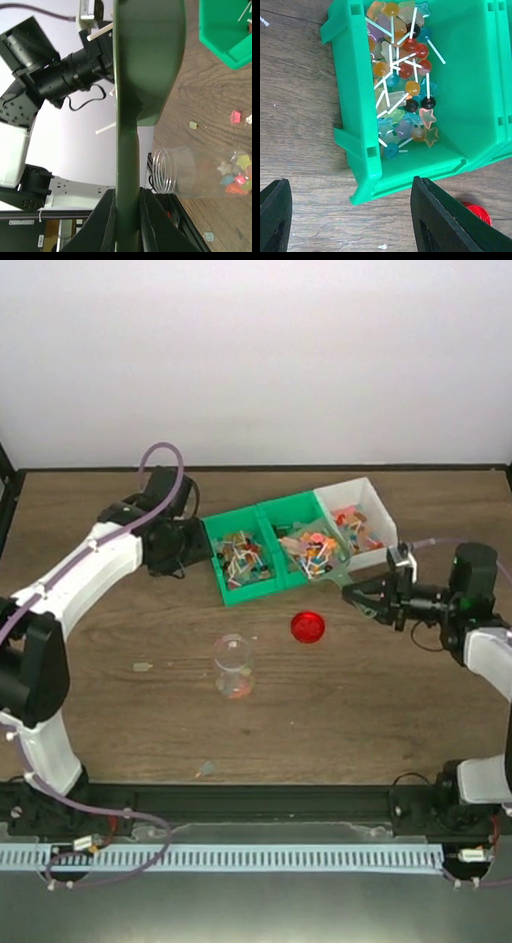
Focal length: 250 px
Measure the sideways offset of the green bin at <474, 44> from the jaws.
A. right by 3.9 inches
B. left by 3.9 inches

A

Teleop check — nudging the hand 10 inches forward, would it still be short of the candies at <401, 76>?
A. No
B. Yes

A

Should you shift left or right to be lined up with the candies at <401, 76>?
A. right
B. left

A

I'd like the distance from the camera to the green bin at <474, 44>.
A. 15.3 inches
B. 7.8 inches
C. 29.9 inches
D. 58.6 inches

B

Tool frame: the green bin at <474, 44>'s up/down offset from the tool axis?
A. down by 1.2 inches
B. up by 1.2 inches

B

